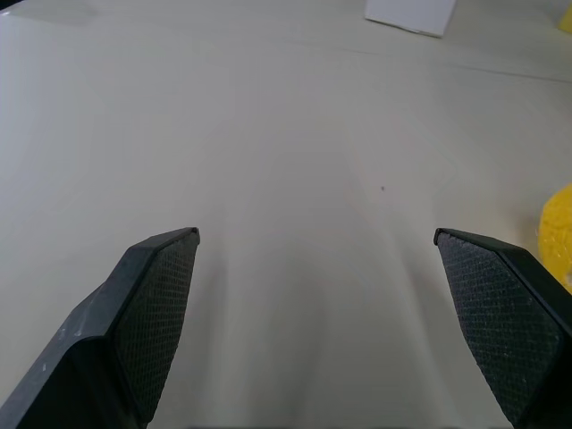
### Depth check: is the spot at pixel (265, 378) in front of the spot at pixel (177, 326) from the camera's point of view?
no

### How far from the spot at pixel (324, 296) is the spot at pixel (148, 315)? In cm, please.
approx. 7.1 centimeters

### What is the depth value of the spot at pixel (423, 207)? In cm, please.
approx. 16.2 centimeters

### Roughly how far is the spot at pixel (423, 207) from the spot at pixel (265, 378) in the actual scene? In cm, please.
approx. 10.4 centimeters

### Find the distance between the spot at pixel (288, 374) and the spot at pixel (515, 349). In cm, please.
approx. 6.3 centimeters

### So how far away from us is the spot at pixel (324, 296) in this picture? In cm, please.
approx. 12.7 centimeters

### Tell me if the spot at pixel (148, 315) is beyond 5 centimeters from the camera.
yes

